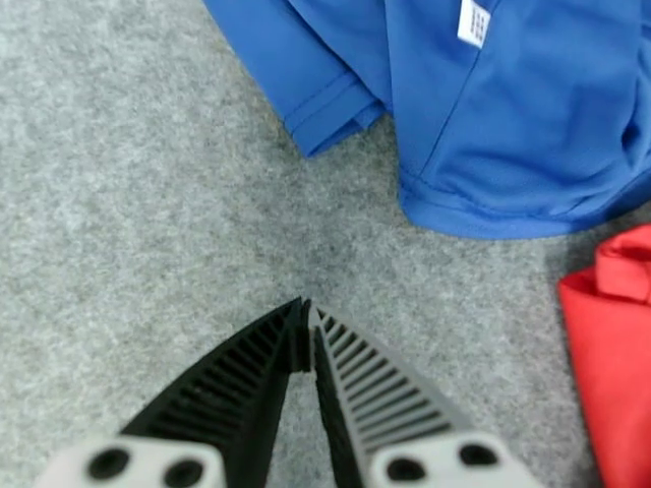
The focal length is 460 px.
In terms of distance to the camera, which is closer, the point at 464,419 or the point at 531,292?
the point at 464,419

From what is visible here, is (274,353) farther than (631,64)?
No

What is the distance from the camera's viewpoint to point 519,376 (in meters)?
0.167

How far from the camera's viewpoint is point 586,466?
0.550ft

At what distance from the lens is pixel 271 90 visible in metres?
0.158

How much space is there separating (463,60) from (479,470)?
127 millimetres

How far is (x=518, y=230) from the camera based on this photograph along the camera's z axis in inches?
6.42

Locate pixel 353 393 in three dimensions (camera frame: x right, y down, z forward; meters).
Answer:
(0.007, 0.030, 0.091)

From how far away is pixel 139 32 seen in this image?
162 mm

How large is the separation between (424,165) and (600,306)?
0.072 meters

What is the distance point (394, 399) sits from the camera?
0.294 feet

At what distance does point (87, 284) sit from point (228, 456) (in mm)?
101

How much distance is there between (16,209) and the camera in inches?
6.08

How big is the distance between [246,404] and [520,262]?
12.0 centimetres

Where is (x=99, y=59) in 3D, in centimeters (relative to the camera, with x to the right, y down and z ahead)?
(-7.5, -6.2, 16.0)

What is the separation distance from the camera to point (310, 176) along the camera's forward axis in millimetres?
164

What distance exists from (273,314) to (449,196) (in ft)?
0.241

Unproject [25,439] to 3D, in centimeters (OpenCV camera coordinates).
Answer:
(-9.4, 6.4, 14.9)

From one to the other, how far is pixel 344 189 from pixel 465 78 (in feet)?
0.177

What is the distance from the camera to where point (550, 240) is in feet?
0.563
